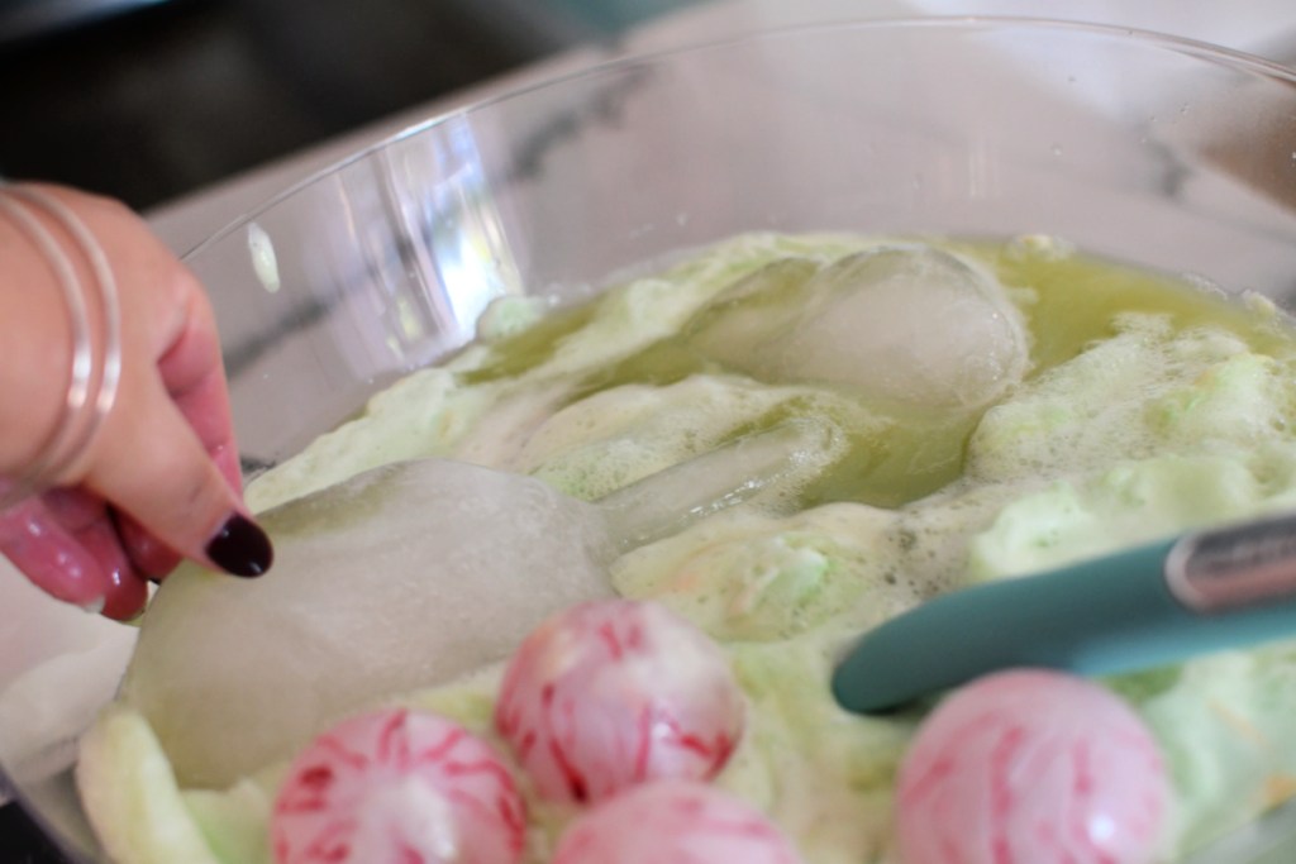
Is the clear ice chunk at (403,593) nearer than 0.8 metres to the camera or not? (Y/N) Y.
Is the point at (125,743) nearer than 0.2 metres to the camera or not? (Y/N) N.
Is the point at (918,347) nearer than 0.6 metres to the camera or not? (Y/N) Y.
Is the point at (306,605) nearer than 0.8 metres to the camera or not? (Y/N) Y.
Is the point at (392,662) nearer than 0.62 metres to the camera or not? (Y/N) Y.
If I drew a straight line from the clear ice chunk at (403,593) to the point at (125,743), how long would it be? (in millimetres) 61
